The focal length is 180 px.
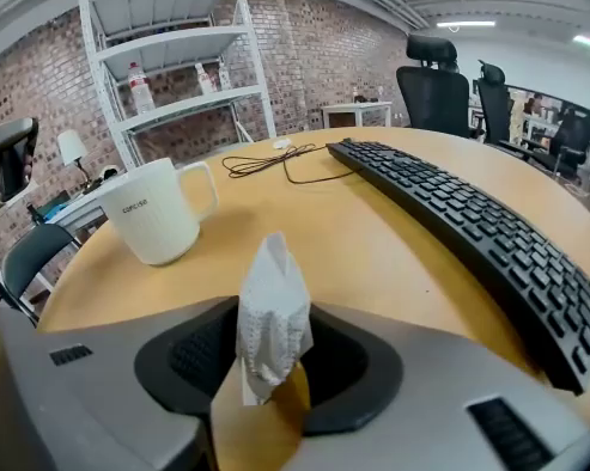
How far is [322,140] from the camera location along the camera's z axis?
492mm

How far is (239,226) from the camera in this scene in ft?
0.69

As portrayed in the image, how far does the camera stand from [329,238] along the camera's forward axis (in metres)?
0.17

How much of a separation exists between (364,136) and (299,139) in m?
0.21

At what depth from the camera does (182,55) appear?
0.72m

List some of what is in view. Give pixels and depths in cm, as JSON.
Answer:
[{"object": "cup", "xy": [159, 215], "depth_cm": 14.5}]

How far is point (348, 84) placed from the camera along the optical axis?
6.209 ft

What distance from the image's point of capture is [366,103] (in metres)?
1.73

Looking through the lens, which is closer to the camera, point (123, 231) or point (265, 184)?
point (123, 231)

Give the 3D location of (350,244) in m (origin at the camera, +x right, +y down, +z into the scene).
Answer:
(0.050, 0.009, 0.163)

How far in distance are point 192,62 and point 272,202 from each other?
160.7cm

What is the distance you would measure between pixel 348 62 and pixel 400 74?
5.807 ft

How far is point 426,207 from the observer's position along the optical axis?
0.14 metres

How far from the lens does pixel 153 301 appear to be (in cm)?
13.7

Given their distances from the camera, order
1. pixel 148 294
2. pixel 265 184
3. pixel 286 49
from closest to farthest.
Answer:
pixel 148 294 < pixel 265 184 < pixel 286 49

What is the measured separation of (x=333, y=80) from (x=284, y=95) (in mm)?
772

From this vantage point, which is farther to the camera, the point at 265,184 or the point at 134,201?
the point at 265,184

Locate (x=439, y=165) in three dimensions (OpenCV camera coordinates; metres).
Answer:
(0.259, -0.114, 0.262)
